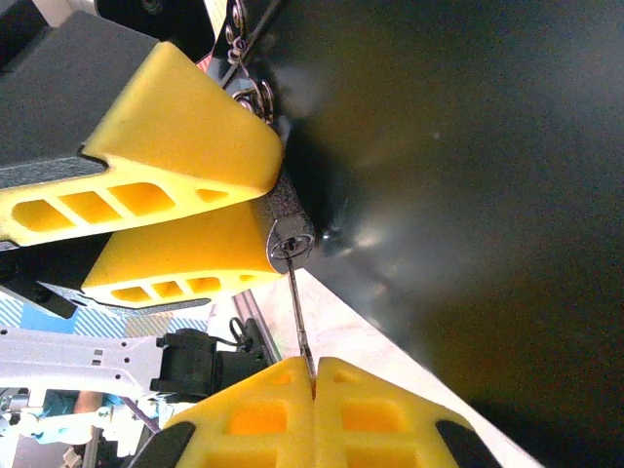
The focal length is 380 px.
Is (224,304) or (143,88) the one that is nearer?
(143,88)

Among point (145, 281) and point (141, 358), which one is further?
point (141, 358)

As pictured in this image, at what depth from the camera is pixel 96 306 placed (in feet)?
0.403

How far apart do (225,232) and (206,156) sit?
1.51 inches

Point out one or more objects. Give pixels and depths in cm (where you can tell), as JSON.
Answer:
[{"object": "black box", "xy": [468, 175]}, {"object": "padlock", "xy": [289, 232], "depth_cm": 8.9}]

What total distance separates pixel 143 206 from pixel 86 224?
0.013 m

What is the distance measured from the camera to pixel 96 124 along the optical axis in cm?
7.1

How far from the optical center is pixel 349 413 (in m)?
0.071

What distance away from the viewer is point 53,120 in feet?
0.238

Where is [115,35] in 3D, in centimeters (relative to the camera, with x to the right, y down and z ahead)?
(-4.3, -4.5, 8.6)

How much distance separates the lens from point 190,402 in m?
0.447

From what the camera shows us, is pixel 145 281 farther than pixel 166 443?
Yes

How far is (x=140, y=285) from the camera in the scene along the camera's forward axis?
111mm

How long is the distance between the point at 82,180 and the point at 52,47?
37mm

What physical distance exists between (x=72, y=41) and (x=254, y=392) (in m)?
0.086

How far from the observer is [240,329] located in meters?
0.588

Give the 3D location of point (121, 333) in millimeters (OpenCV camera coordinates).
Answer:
(-368, 195, 754)

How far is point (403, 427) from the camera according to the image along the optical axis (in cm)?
6.4
